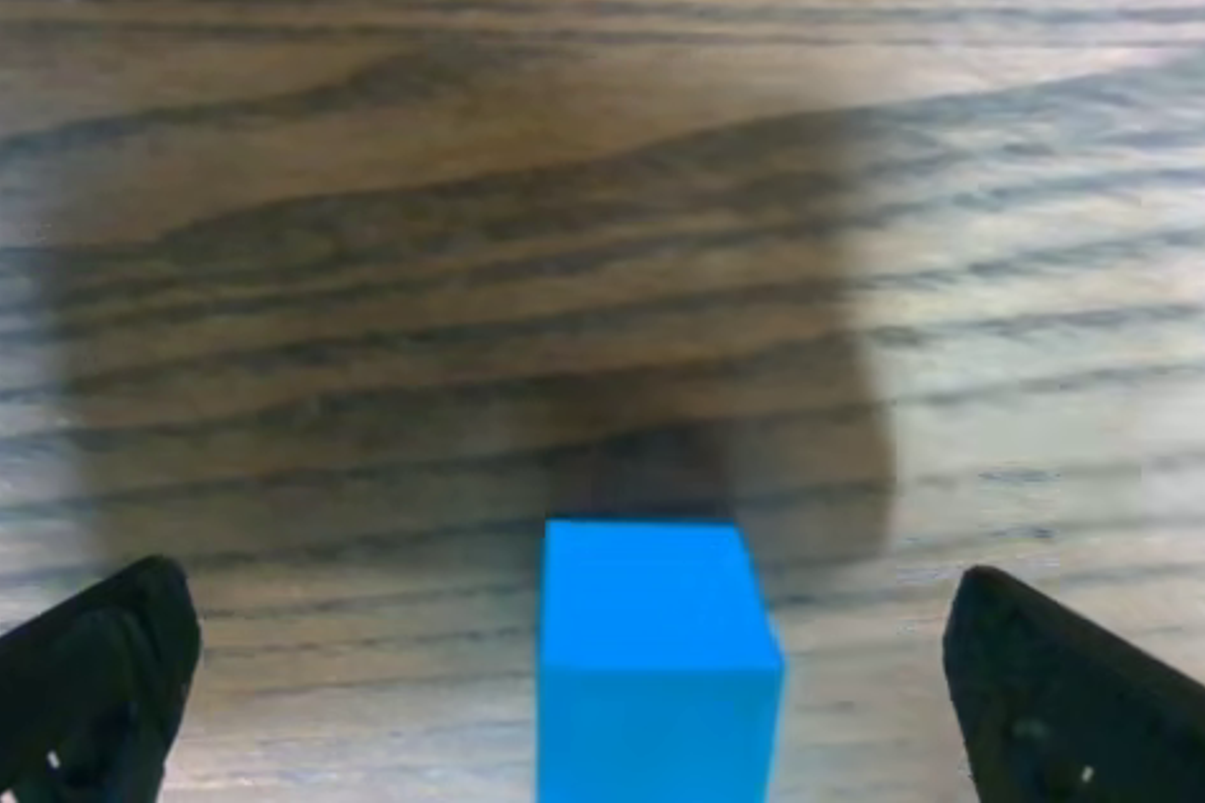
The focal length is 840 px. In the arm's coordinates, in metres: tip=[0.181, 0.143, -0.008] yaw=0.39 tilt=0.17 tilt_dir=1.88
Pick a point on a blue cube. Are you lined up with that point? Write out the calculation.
Blue cube: at (658, 648)
Spot straight below the gripper: (569, 609)
Offset right in the picture ≈ 0.010 m
Offset up in the picture ≈ 0.003 m
Picture right, in the arm's axes = (cos(yaw), sin(yaw)) = (cos(0.39), sin(0.39)) = (0.925, 0.380)
Picture up, in the arm's axes = (-sin(yaw), cos(yaw)) = (-0.380, 0.925)
Move = offset right × picture right + offset up × picture up = 0.010 × (0.925, 0.380) + 0.003 × (-0.380, 0.925) = (0.008, 0.007) m
Target = tip + move = (0.181, 0.143) + (0.008, 0.007) = (0.189, 0.150) m
Length of the move = √(0.008² + 0.007²) = 0.011 m
Lined up (within 0.02 m)? 0.011 < 0.02, so yes
